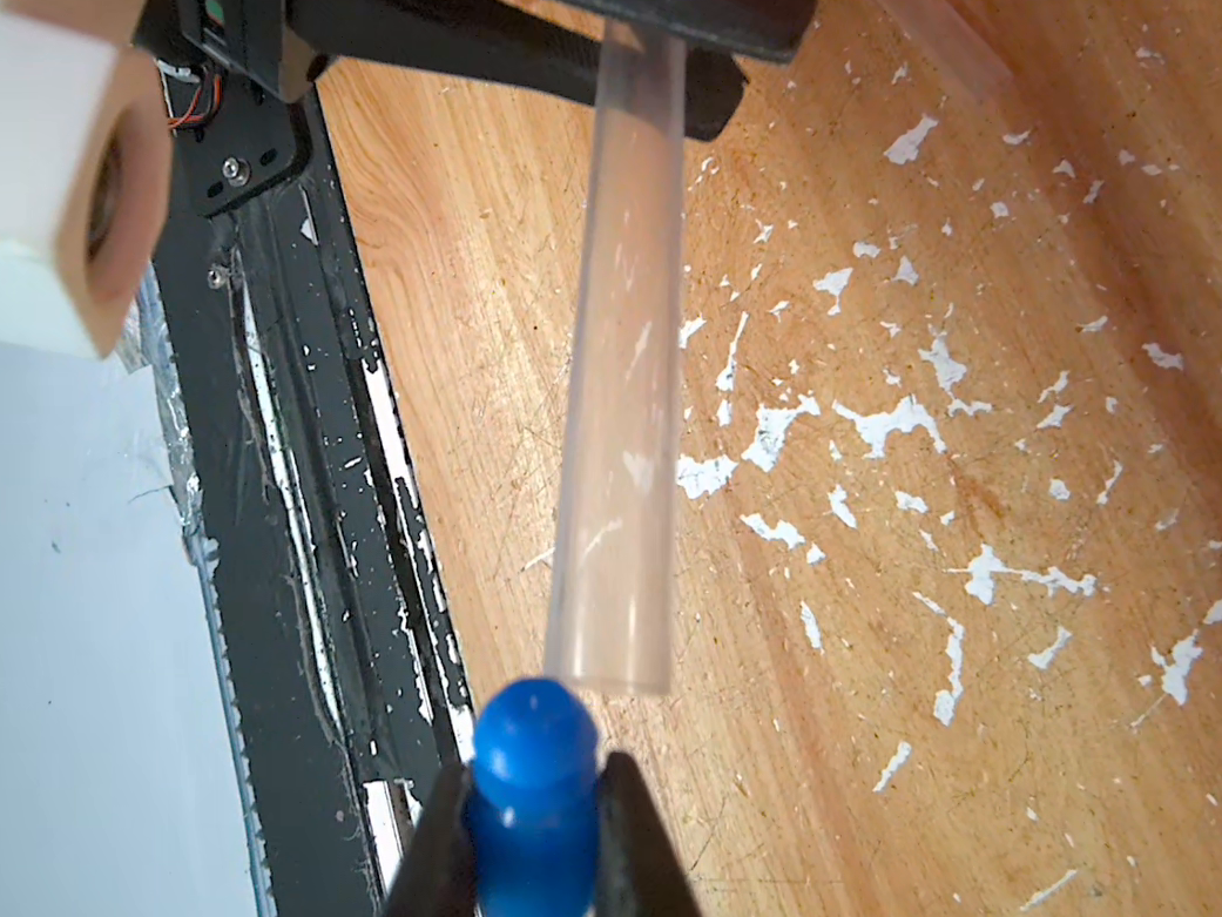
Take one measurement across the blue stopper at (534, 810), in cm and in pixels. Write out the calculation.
Physical size: about 1.4 cm
Opposite edges: (467, 812), (597, 810)
Apparent size = sqrt((597 - 467)^2 + (812 - 810)^2) = 130 px
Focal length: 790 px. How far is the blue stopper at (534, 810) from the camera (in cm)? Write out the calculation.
Distance from the camera = focal length * physical size / apparent size = 790 * 1.4 / 130 = 8.5 cm
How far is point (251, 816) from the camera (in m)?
0.358
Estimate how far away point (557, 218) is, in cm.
33.5
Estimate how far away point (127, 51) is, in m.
0.086
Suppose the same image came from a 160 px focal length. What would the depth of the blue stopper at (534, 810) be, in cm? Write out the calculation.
Distance from the camera = focal length * physical size / apparent size = 160 * 1.4 / 130 = 1.7 cm
